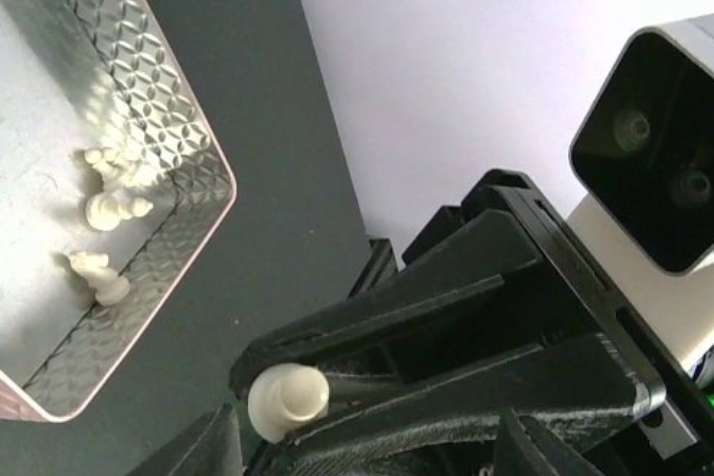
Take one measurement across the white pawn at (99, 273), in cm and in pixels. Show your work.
Real size ≈ 3.0 cm
Edges: (83, 252), (120, 301)
Size in the image = √((120 − 83)² + (301 − 252)²) = 61 px
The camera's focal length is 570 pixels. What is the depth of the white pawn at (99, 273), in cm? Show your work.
Depth = focal length × real size / size in the image = 570 × 3.0 / 61 = 28.0 cm
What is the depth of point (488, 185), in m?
0.171
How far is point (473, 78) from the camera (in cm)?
58.3
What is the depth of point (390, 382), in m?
0.153
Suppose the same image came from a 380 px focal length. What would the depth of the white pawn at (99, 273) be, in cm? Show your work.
Depth = focal length × real size / size in the image = 380 × 3.0 / 61 = 18.7 cm
